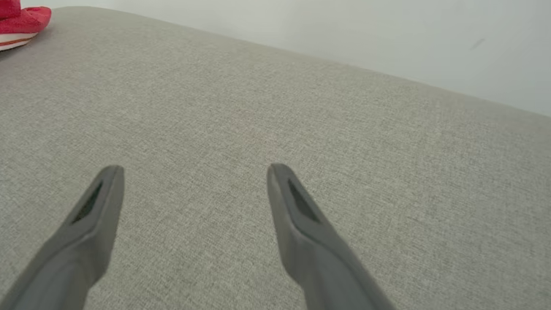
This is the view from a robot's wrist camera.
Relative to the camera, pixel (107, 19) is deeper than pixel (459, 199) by 19 cm.
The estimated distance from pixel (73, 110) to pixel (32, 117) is 3 cm.
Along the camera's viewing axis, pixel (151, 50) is 34 cm out.
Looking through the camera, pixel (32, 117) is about 24 cm away.
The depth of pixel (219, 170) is 22 cm.
